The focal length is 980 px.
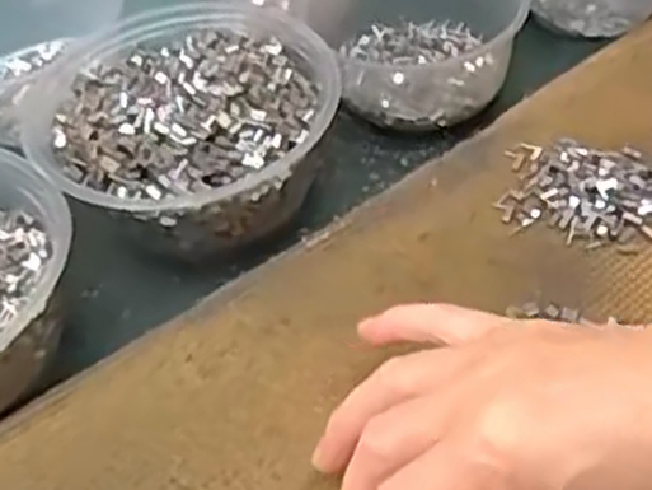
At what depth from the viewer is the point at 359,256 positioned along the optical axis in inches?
17.53

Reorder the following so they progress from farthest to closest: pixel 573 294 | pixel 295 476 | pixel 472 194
1. pixel 472 194
2. pixel 573 294
3. pixel 295 476

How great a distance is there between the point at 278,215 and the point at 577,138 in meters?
0.150

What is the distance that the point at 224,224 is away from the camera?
17.42 inches

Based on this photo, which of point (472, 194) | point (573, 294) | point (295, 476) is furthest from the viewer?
point (472, 194)

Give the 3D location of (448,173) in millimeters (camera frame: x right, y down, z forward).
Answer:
(60, -35, 475)

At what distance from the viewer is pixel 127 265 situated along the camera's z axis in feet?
1.545

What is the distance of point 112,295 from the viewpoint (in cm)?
46.4

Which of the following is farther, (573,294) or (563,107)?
(563,107)

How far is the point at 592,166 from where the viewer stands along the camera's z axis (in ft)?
1.483

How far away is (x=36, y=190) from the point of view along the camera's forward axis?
0.427m

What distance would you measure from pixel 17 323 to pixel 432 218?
0.183 metres

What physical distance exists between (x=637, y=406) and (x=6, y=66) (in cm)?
41.9

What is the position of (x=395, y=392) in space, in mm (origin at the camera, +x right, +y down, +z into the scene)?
(24, 50, 330)

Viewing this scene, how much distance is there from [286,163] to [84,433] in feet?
0.455

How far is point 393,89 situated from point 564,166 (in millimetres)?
95

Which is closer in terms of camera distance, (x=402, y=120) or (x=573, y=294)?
(x=573, y=294)

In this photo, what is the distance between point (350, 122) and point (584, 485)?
276 millimetres

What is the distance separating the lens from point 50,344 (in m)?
0.415

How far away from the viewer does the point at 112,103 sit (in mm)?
459

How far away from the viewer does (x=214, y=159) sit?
0.433 metres

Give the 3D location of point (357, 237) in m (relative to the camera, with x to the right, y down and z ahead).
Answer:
(0.015, -0.003, 0.455)

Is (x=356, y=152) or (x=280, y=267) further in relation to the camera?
(x=356, y=152)
